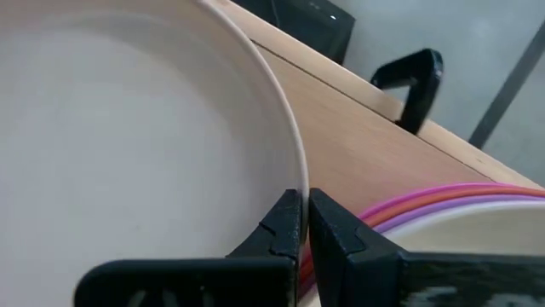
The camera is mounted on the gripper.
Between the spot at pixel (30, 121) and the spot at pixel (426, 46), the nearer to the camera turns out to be the spot at pixel (30, 121).
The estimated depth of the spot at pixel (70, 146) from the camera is 13cm.
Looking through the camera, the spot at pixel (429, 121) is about 27cm away.
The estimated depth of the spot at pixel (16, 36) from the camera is 12cm.
